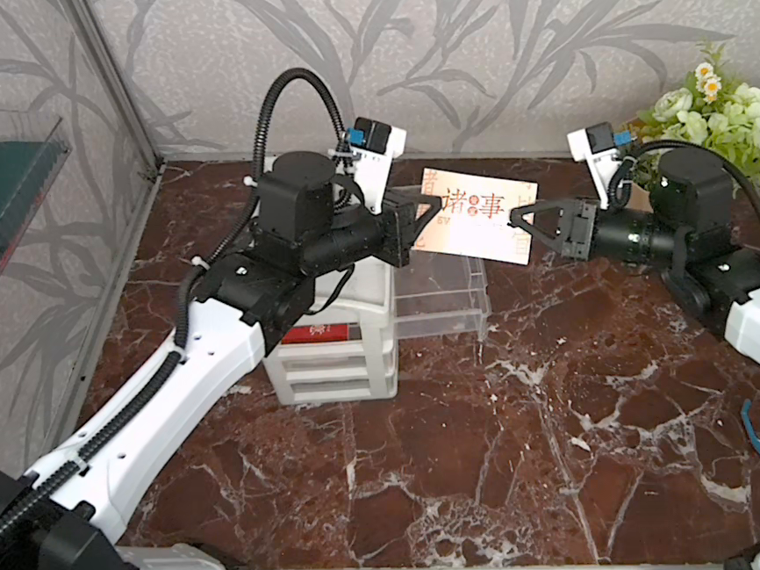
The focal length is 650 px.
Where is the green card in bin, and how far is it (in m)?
(11, 182), 0.698 m
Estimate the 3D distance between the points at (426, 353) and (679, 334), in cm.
39.3
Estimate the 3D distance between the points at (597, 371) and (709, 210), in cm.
42.8
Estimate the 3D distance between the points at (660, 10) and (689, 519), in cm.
75.3
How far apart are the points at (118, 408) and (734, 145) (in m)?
0.754
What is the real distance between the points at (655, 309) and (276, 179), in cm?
69.2
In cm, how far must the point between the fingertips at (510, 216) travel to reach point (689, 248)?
20.0
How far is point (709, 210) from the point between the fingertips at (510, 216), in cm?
21.8
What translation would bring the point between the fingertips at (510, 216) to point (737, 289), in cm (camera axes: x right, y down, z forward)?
18.2, 6.4, -16.4
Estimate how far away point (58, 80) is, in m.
0.989
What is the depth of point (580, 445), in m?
0.886
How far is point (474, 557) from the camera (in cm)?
79.8
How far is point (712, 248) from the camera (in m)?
0.628
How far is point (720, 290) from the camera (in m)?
0.576
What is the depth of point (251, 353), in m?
0.529
